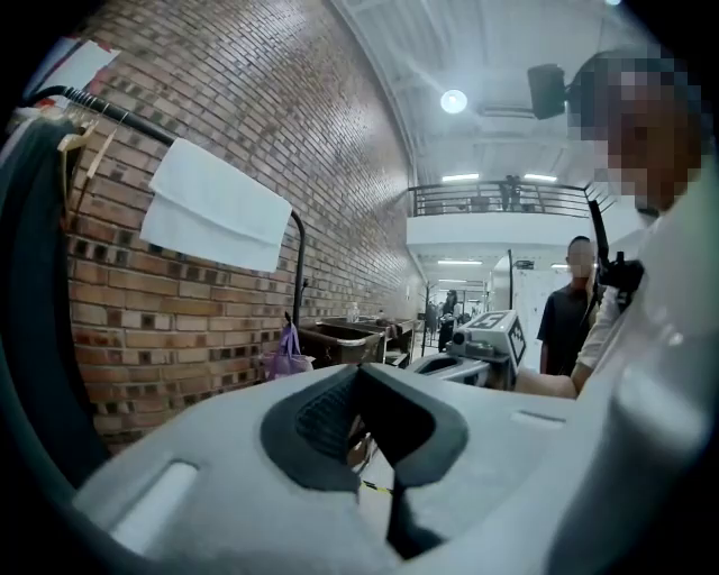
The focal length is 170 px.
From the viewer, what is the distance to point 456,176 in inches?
176.87

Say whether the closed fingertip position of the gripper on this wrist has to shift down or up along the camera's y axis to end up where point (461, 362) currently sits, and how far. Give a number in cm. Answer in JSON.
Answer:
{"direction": "down", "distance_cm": 4.4}

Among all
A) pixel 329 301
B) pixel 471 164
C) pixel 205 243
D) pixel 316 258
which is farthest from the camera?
pixel 471 164

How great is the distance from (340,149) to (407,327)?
1561 millimetres

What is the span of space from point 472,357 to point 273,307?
826 mm

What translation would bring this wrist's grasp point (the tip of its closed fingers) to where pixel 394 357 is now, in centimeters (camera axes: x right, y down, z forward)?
(26.5, 51.5, 113.8)

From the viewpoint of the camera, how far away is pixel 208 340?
50.0cm

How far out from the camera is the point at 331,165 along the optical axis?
1111mm

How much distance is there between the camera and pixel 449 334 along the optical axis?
3.249 metres

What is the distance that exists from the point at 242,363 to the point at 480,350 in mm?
846

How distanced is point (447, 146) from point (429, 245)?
10.975 ft

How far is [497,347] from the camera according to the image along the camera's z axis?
0.175 metres

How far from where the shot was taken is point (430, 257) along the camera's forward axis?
4.761 meters

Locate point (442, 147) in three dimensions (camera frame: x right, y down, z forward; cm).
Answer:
(238.8, -399.6, 384.2)

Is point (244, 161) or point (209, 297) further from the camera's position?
point (244, 161)

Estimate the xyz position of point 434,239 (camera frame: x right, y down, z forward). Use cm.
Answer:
(154.4, -94.0, 329.5)

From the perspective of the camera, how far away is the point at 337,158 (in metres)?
1.167

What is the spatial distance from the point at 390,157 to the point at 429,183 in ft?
12.091

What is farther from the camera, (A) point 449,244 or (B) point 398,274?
(A) point 449,244

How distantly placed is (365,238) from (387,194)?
3.452 feet

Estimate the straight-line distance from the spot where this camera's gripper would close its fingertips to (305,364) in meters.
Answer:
0.536

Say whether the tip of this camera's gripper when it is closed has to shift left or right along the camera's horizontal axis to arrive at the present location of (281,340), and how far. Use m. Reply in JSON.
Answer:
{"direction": "left", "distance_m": 0.306}

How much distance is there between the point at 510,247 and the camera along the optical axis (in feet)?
9.081

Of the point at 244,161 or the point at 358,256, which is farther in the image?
the point at 358,256

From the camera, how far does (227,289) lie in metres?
0.576

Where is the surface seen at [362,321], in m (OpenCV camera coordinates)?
(0.017, 0.247, 1.118)

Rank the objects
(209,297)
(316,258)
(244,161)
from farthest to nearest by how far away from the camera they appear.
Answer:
(316,258), (244,161), (209,297)
